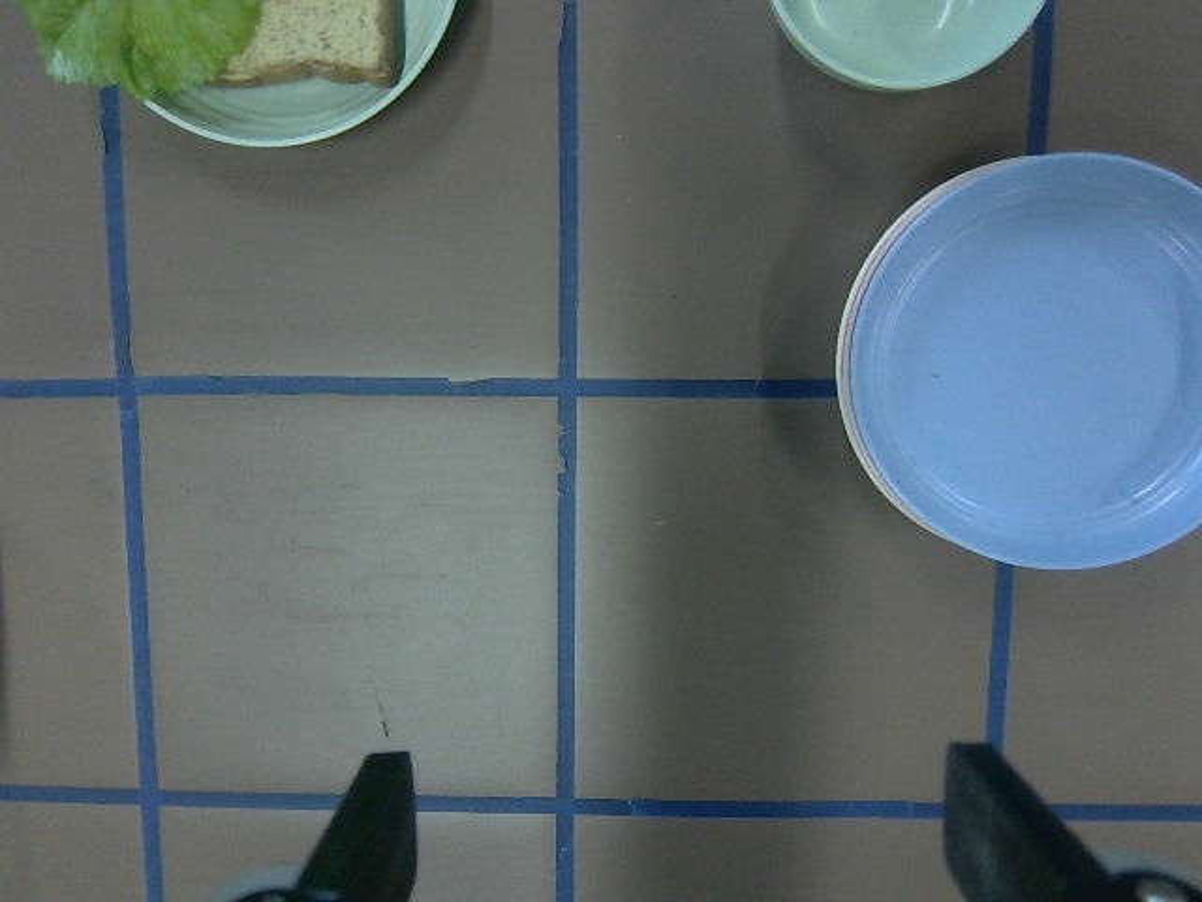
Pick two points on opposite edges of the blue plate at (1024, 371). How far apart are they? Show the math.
Physical span ≈ 20.1 cm
Opposite edges: (1024, 158), (1024, 564)
Span in the image = 564 - 158 = 406 px
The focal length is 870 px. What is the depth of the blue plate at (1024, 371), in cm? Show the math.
Distance = focal length · physical span / span in the image = 870 · 20.1 / 406 = 43.1 cm
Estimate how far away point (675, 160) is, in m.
0.46
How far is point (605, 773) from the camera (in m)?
0.50
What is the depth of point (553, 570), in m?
0.48
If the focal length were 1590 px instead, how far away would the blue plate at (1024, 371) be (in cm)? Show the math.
Distance = focal length · physical span / span in the image = 1590 · 20.1 / 406 = 78.7 cm
